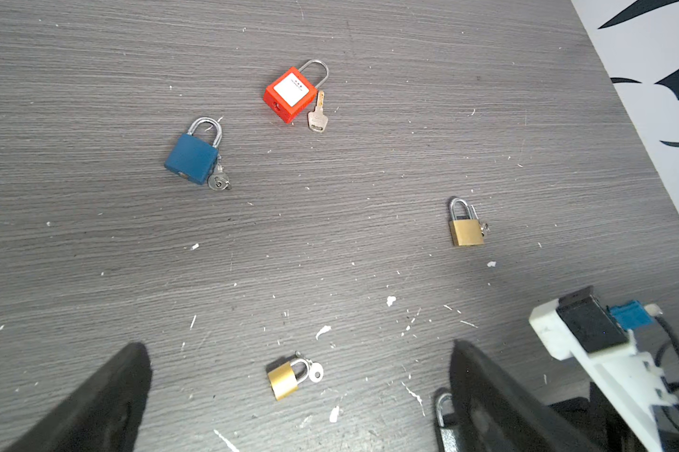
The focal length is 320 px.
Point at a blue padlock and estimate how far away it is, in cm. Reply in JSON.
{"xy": [194, 154], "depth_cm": 29.3}
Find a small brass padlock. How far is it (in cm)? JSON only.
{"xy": [282, 378], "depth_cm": 25.6}
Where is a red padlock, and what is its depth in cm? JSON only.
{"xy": [289, 95], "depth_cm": 33.5}
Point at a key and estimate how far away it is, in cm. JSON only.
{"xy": [317, 119], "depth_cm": 35.7}
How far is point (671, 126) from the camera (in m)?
0.531
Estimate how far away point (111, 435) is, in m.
0.082
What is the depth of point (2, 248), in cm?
24.3
